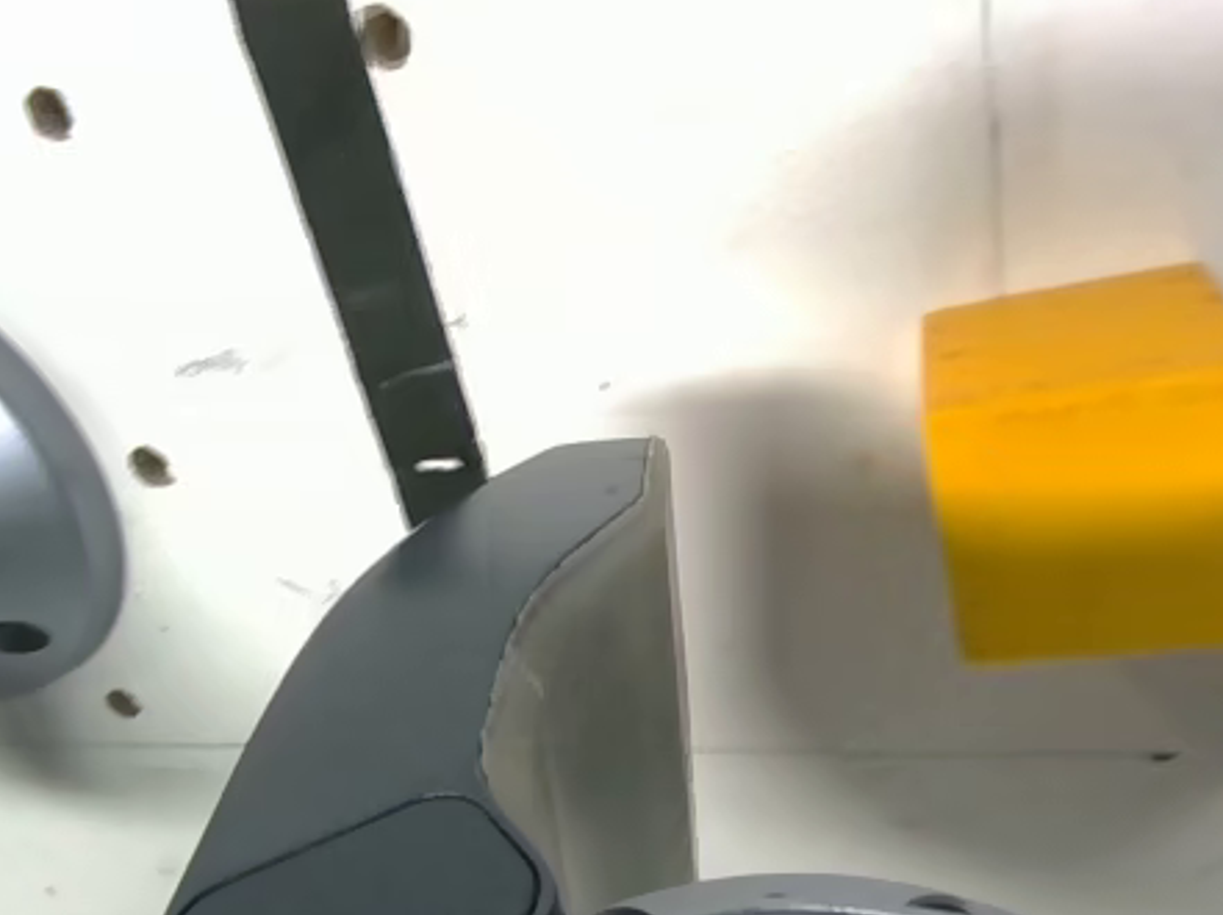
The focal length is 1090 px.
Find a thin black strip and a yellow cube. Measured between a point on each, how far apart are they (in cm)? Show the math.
Thin black strip: at (356, 228), depth: about 18.0 cm
Yellow cube: at (1102, 464), depth: about 13.1 cm
Difference across the image: about 11.3 cm
Depth difference = 18.0 - 13.1 = 4.9 cm
Straight-line distance = sqrt(difference across the image^2 + depth difference^2) = sqrt(11.3^2 + 4.9^2) = 12.3 cm
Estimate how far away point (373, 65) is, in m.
0.166
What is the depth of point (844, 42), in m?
0.151
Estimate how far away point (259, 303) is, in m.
0.191
